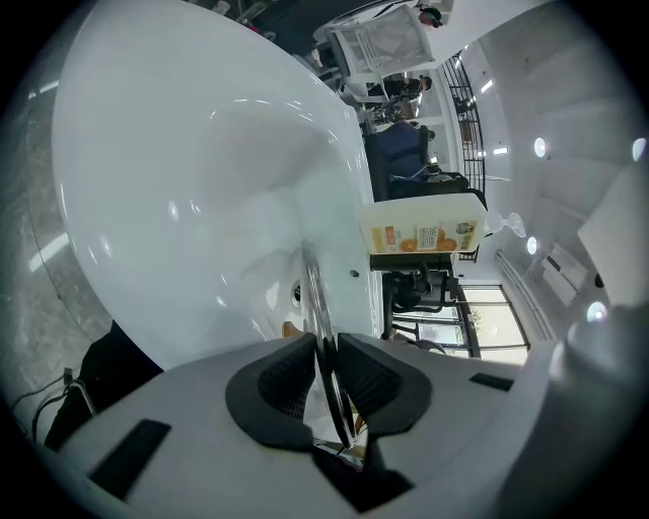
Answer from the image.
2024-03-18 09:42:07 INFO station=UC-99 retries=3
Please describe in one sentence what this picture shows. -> A fisheye view, turned on its side, shows a dark-fingered gripper at a glossy white basin, with a labelled bottle beside it and a room with chairs and people in the background.
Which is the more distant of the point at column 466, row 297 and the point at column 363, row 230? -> point at column 466, row 297
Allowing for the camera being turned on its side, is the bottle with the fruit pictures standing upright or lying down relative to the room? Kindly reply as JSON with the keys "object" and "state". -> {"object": "bottle", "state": "upright"}
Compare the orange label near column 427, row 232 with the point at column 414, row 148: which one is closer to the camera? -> orange label near column 427, row 232
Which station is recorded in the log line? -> The station recorded in the log line is UC-99.
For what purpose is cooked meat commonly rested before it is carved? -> Resting allows the juices to settle in the meat, so that less is lost when it is carved.
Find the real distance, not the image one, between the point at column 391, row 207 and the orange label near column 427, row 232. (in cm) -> 7.3
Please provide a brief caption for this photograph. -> Gripper at a white basin
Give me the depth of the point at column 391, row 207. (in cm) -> 24.3
